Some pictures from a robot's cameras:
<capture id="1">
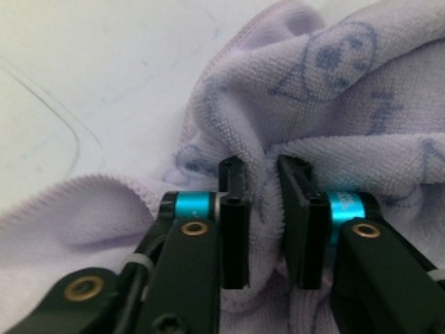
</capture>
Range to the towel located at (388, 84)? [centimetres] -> 9.0 centimeters.
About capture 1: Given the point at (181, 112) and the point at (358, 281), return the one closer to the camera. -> The point at (358, 281).
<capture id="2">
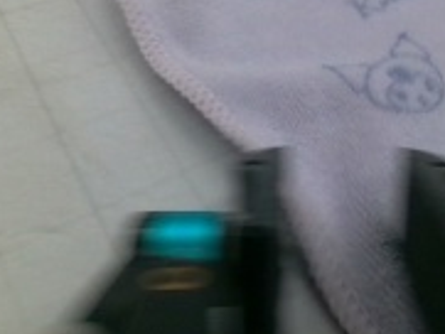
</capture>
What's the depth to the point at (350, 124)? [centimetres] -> 11.2 centimeters.
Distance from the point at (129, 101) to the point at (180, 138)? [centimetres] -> 1.9 centimeters.
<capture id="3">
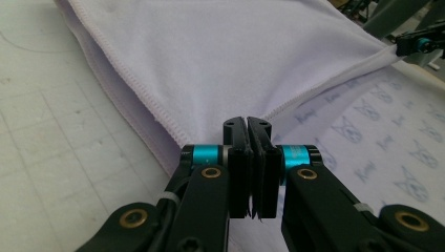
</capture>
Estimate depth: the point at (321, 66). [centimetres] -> 24.6 centimeters.
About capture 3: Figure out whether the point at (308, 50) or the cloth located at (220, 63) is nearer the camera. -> The cloth located at (220, 63).
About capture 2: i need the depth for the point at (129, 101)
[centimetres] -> 13.5 centimeters.
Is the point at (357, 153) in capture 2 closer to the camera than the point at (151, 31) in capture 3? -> Yes.
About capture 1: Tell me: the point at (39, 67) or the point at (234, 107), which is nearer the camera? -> The point at (234, 107).
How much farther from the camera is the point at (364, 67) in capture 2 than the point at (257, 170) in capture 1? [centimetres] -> 2.6 centimeters.
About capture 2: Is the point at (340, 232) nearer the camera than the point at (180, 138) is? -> Yes.
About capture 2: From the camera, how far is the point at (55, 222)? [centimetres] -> 11.6 centimeters.
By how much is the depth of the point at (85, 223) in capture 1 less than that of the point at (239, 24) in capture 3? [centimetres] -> 12.2 centimeters.
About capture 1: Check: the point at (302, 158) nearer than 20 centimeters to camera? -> Yes.
